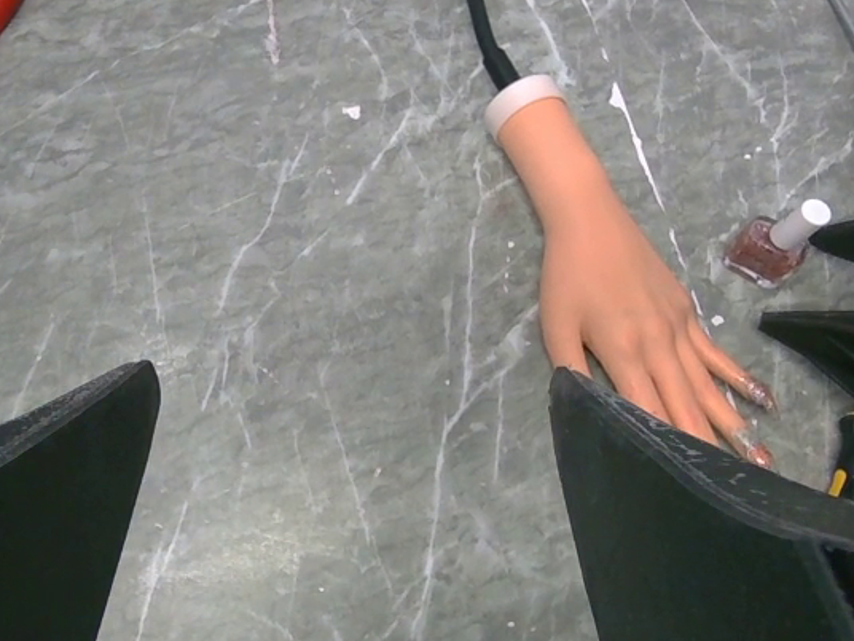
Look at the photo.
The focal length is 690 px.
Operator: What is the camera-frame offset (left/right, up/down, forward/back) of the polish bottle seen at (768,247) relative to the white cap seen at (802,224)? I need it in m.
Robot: 0.003 meters to the left; 0.011 meters down; 0.026 meters forward
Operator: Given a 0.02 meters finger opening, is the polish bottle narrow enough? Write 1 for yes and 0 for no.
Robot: 0
